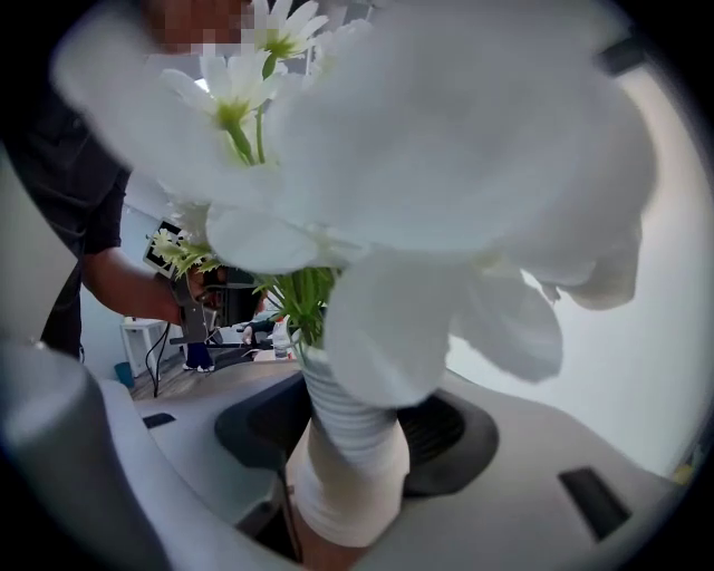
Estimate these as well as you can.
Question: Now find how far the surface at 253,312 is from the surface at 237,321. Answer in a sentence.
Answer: Measured point to point, the surface at 237,321 and the surface at 253,312 are 2.9 centimetres apart.

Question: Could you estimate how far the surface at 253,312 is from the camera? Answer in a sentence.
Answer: The photo places the surface at 253,312 at a depth of 23.4 centimetres.

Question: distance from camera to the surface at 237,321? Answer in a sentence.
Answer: Measured from the camera, the surface at 237,321 is 21.9 centimetres away.

